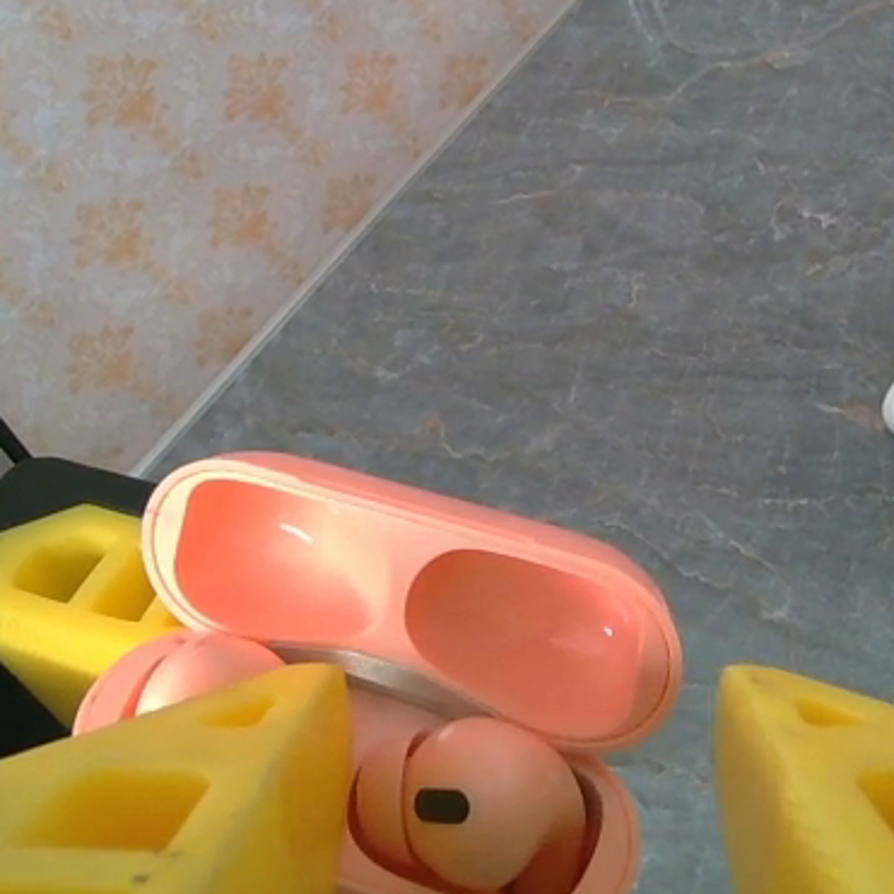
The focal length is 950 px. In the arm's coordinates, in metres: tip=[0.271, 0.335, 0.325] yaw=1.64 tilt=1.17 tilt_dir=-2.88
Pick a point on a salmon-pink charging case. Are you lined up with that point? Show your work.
Salmon-pink charging case: pixel (509, 615)
Going straight down, the gripper lands at: (549, 720)
Error right in the image ≈ -0.003 m
Error up in the image ≈ 0.011 m
Image right, in the arm's axes = (cos(yaw), sin(yaw)) = (cos(1.64), sin(1.64)) = (-0.069, 0.998)
Image up, in the arm's axes = (-sin(yaw), cos(yaw)) = (-0.998, -0.069)
Move = error right × image right + error up × image up = -0.003 × (-0.069, 0.998) + 0.011 × (-0.998, -0.069) = (-0.011, -0.004) m
Target = tip + move = (0.271, 0.335) + (-0.011, -0.004) = (0.260, 0.331) m
Length of the move = √((-0.011)² + (-0.004)²) = 0.012 m
Lined up (within 0.02 m)? 0.012 < 0.02, so yes
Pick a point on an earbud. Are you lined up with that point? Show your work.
Earbud: pixel (473, 801)
Going straight down, the gripper lands at: (549, 720)
Error right in the image ≈ -0.006 m
Error up in the image ≈ -0.009 m
Image right, in the arm's axes = (cos(yaw), sin(yaw)) = (cos(1.64), sin(1.64)) = (-0.069, 0.998)
Image up, in the arm's axes = (-sin(yaw), cos(yaw)) = (-0.998, -0.069)
Move = error right × image right + error up × image up = -0.006 × (-0.069, 0.998) + (-0.009) × (-0.998, -0.069) = (0.009, -0.005) m
Target = tip + move = (0.271, 0.335) + (0.009, -0.005) = (0.280, 0.330) m
Length of the move = √(0.009² + (-0.005)²) = 0.010 m
Lined up (within 0.02 m)? 0.010 < 0.02, so yes
